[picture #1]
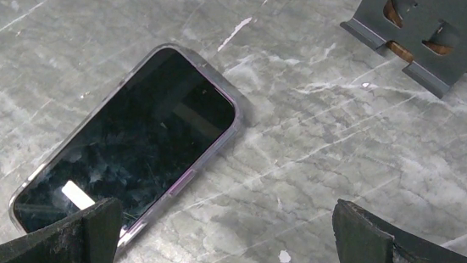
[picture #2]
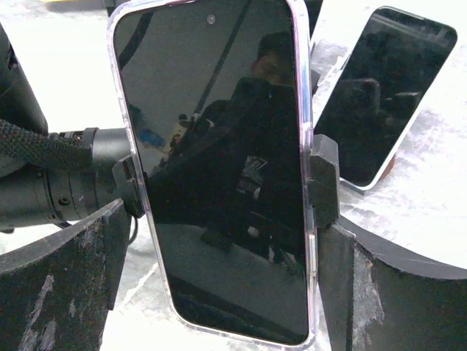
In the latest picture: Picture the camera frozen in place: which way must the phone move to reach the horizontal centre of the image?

left

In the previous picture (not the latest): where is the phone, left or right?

left

